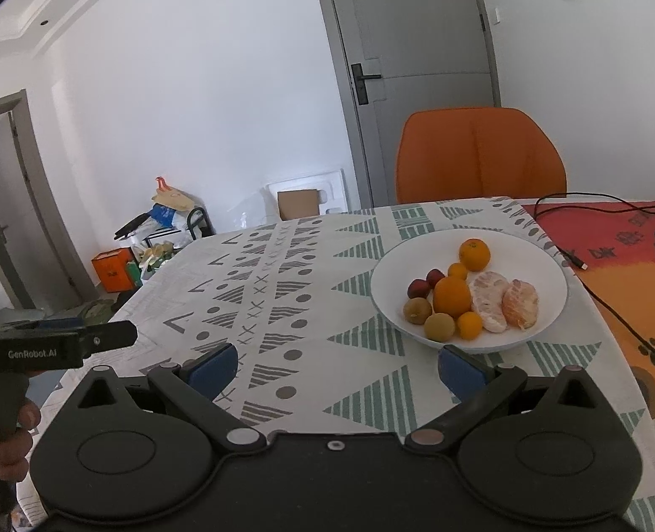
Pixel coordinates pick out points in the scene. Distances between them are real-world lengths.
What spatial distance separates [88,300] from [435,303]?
10.065ft

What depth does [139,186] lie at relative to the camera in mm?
1899

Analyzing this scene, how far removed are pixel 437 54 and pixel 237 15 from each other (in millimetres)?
1129

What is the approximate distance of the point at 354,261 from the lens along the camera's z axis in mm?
423

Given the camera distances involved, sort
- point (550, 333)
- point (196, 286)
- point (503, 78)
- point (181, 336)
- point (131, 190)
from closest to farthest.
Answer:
point (550, 333) < point (181, 336) < point (196, 286) < point (503, 78) < point (131, 190)

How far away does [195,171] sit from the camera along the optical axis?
1815mm

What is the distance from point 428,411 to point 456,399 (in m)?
0.03

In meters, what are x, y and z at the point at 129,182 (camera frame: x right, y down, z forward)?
(-1.430, -0.604, 1.891)

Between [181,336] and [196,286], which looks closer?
[181,336]

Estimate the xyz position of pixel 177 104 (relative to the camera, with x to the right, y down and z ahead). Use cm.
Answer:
(-92.9, -99.7, 159.9)

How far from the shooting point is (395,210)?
55.4 centimetres

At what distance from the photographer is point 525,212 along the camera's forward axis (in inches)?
16.60

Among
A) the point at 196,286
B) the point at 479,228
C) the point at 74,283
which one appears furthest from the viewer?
the point at 74,283

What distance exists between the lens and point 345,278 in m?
0.39

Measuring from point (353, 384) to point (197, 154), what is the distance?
1.90m

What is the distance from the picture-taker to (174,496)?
3.6cm

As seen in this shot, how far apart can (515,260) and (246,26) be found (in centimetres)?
180.7

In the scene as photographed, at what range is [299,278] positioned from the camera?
0.41m

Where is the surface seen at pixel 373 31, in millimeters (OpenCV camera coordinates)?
(227, -1221, 1291)

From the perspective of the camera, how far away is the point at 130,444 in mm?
46

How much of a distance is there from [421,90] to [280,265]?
1.46 metres
